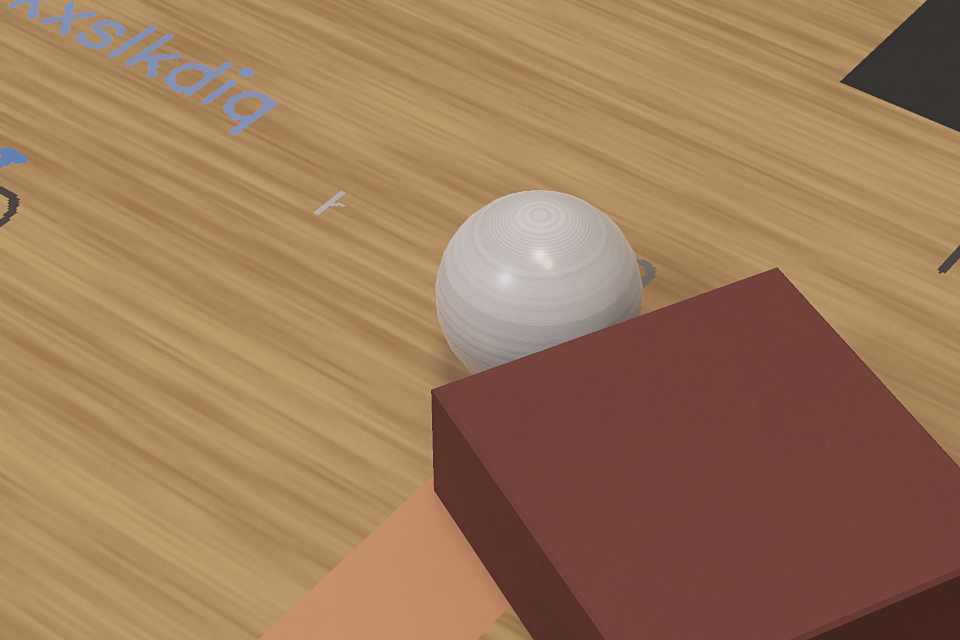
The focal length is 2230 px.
The depth at the ball at x=533, y=278 is 40.8 cm.
The z-distance from the camera to point x=120, y=494 is 41.7 cm.
Looking through the camera, point x=613, y=455 is about 38.5 cm away.
The depth at point x=102, y=204 is 48.0 cm.
Point x=733, y=226 is farther from the camera than point x=544, y=610 by 9.4 cm.
The direct distance between point x=613, y=455 and the ball at x=533, y=278 works out to 4.1 cm.
